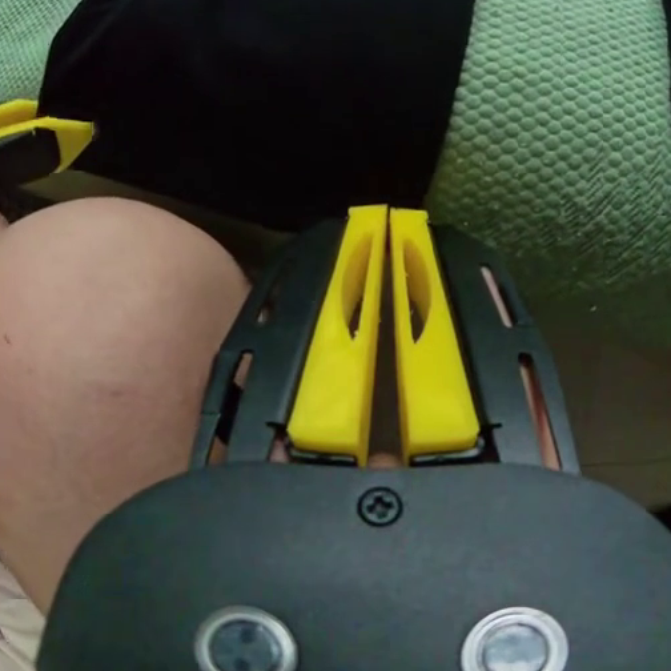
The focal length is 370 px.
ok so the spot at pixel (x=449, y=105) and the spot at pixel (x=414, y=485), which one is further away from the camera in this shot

the spot at pixel (x=449, y=105)

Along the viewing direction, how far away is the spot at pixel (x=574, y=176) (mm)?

roughly 129 millimetres

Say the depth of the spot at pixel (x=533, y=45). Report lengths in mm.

roughly 116 millimetres

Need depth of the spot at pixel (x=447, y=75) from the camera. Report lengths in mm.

roughly 126 millimetres

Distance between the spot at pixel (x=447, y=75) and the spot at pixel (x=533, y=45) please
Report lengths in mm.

roughly 47 millimetres

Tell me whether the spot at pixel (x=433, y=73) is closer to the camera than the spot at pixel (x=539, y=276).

yep

